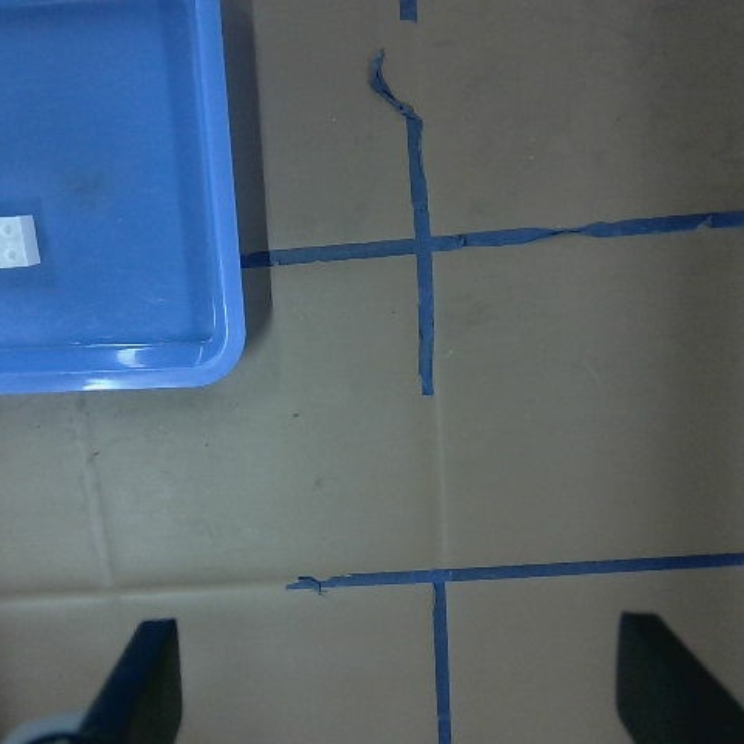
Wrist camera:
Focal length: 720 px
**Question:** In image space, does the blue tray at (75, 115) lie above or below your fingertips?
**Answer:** above

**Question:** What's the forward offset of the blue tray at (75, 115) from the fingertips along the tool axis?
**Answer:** 31.3 cm

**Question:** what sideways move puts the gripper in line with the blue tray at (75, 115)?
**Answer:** left: 18.2 cm

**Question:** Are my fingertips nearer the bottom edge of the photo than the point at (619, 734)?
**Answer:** no

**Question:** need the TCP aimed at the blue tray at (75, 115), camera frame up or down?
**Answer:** up

